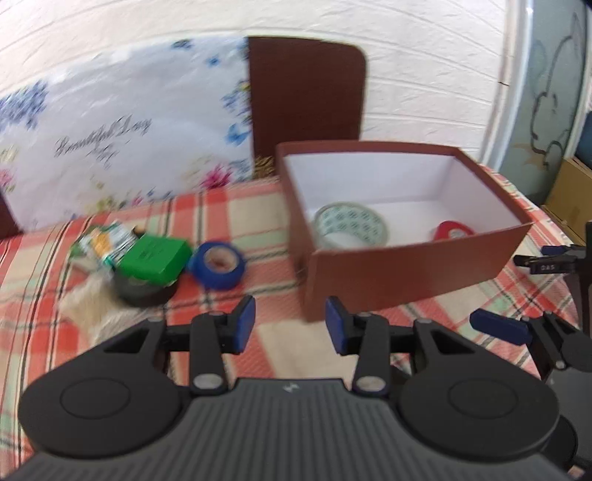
Is point [382, 334] more than 8 inches from where the picture was taken? True or false?
false
What's the spatial distance between the patterned tape roll near [351, 224] and point [298, 310]?
5.3 inches
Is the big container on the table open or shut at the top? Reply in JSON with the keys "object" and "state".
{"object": "container", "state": "open"}
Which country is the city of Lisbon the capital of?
Lisbon is the capital of Portugal.
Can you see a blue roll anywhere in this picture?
Yes, a blue roll.
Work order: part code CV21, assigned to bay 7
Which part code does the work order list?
The work order lists part code CV21.
Quick one: how much further out is point [501, 95] than the patterned tape roll near [351, 224]?
6.7 inches
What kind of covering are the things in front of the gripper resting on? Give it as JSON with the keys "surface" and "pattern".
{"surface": "tablecloth", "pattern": "checked"}
